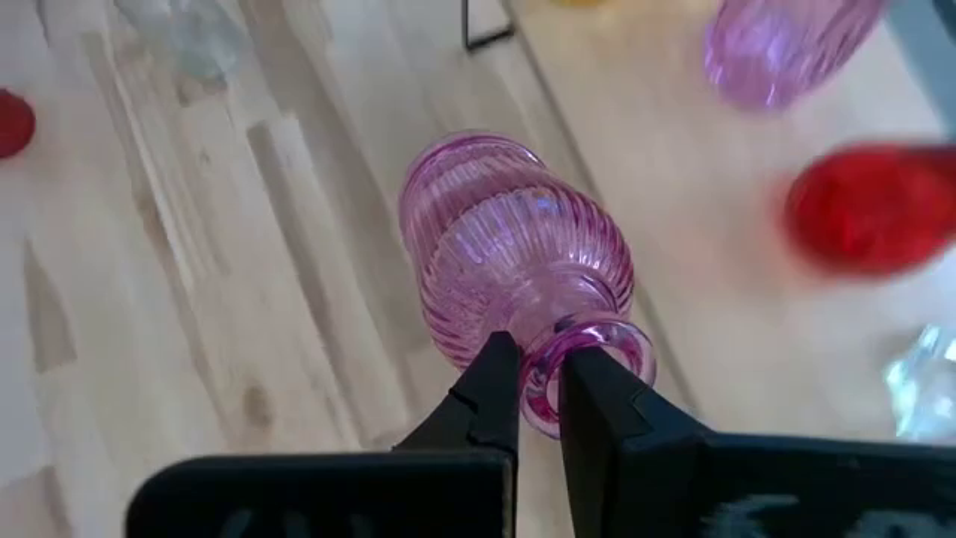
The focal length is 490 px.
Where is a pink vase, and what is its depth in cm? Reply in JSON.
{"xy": [516, 247], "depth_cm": 11.8}
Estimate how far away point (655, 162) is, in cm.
26.2
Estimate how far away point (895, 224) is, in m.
0.204
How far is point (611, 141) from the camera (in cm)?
26.3
